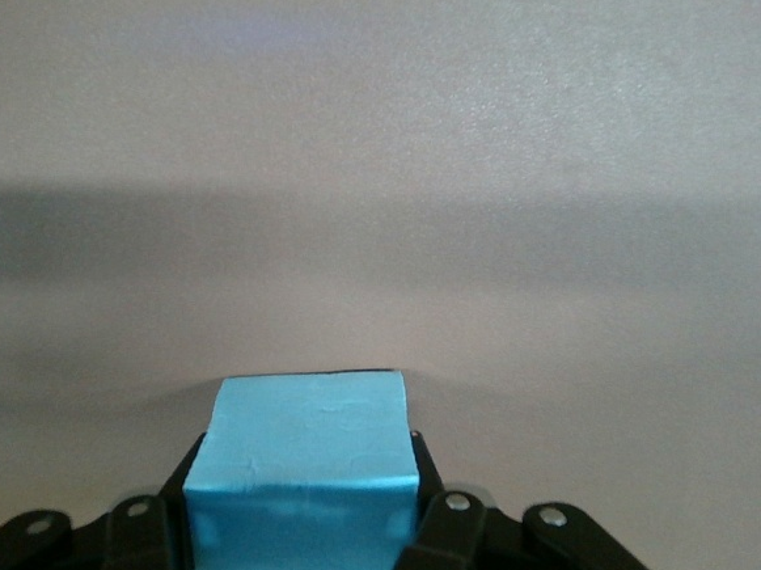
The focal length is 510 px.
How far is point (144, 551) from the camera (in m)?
0.09
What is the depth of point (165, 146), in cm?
16.0
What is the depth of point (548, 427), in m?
0.19
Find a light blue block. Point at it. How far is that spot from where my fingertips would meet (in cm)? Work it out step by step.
Where the fingertips would meet: at (311, 451), depth ~ 16.4 cm
Light blue block: at (303, 481), depth ~ 11.9 cm
Ahead = object depth - fingertip depth = 11.9 - 16.4 = -4.5 cm
Right of the fingertips ~ 0.1 cm
Down from the fingertips ~ -0.9 cm
Distance = sqrt(ahead**2 + right**2 + down**2) = sqrt((-4.5)**2 + 0.1**2 + (-0.9)**2) = 4.6 cm
